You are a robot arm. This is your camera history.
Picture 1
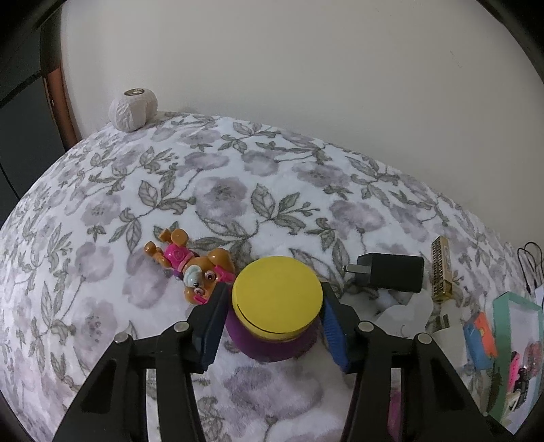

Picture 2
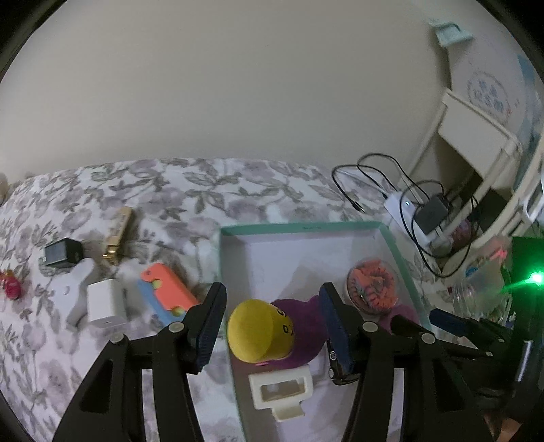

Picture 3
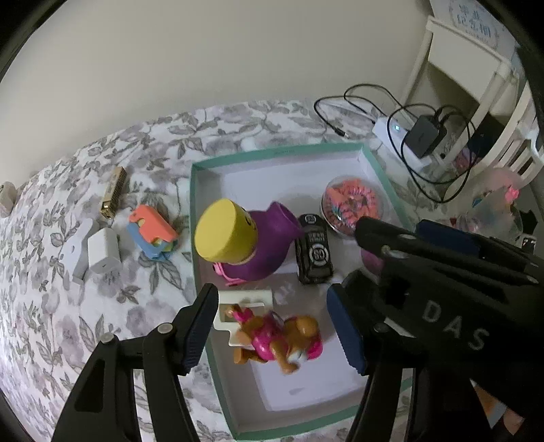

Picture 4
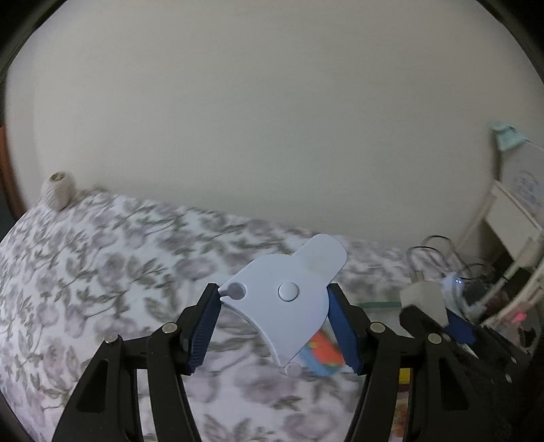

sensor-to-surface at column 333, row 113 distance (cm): 32.1
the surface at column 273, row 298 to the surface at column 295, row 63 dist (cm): 36.9
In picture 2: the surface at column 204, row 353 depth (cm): 7.0
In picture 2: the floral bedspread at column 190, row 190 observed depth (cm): 28.8
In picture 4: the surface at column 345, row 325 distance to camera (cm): 8.1
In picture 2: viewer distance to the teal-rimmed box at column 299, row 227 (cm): 24.8
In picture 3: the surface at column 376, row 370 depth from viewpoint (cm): 5.2
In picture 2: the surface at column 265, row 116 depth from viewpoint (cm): 33.9
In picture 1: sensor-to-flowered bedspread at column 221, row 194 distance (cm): 22.4
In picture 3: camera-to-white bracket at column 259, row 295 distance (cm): 16.0
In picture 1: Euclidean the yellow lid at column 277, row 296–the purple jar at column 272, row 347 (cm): 3.3
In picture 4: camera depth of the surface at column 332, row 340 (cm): 25.4
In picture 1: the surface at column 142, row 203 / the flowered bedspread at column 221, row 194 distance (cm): 9.7
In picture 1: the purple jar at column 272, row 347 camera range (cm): 10.5
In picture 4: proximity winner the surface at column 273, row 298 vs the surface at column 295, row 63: surface at column 273, row 298
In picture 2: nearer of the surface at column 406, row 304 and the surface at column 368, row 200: surface at column 406, row 304
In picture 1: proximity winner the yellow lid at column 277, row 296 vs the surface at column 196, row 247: yellow lid at column 277, row 296
